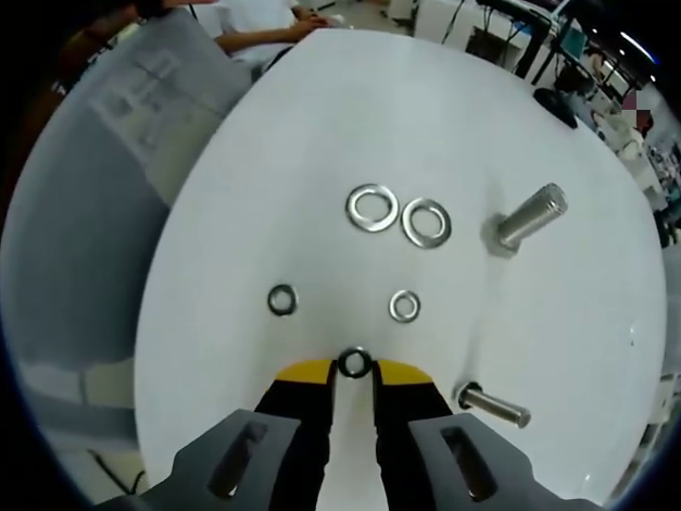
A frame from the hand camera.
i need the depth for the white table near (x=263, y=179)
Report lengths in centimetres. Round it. 16 cm.
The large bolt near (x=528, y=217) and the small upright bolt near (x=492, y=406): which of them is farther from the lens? The large bolt.
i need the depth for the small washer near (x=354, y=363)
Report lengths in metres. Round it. 0.12 m.
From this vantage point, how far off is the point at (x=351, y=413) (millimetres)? 110 mm.
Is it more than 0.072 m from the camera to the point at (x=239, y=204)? Yep.
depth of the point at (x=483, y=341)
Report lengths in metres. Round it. 0.12 m.
